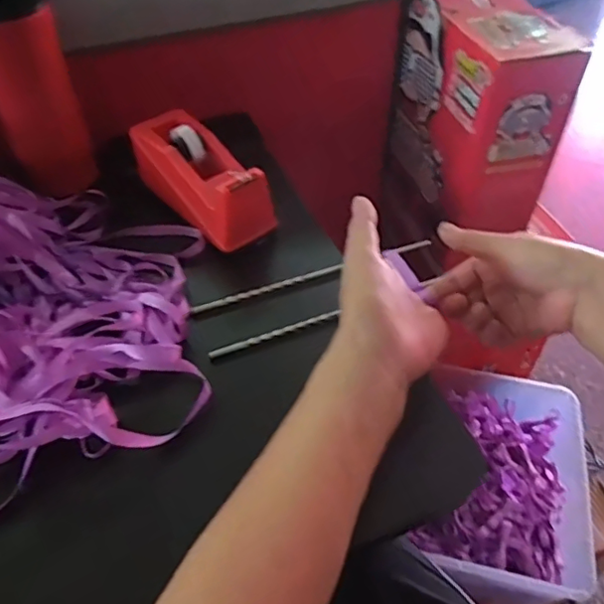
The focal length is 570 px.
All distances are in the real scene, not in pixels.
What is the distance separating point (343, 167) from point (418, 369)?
1.838 ft

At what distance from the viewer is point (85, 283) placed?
490 millimetres

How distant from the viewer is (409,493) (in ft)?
1.21

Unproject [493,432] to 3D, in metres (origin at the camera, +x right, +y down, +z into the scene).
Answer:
(0.273, 0.187, 0.818)

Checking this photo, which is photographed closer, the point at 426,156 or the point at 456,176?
the point at 456,176

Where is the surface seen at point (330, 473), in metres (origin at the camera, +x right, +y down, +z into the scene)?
(0.015, 0.093, 0.311)

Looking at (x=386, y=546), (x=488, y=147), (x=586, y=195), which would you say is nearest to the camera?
(x=386, y=546)

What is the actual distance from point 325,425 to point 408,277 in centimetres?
20.9

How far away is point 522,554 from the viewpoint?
72.7cm

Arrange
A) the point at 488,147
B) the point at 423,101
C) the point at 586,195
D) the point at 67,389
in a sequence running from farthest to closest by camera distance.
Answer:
the point at 586,195, the point at 423,101, the point at 488,147, the point at 67,389

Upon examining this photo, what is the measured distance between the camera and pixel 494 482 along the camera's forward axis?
0.75 meters

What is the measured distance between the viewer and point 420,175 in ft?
2.42

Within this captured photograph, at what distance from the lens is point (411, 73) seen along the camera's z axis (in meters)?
0.72

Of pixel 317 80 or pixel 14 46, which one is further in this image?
pixel 317 80

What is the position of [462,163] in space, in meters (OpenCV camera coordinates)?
(0.177, -0.153, 0.631)

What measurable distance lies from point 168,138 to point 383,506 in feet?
1.23

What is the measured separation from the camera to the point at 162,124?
548mm

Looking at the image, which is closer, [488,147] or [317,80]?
[488,147]

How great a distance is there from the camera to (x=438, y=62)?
653 millimetres

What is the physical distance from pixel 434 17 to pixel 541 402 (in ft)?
1.84

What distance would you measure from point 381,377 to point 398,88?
1.772 feet

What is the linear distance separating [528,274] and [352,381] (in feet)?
0.54

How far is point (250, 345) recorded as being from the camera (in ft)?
1.45
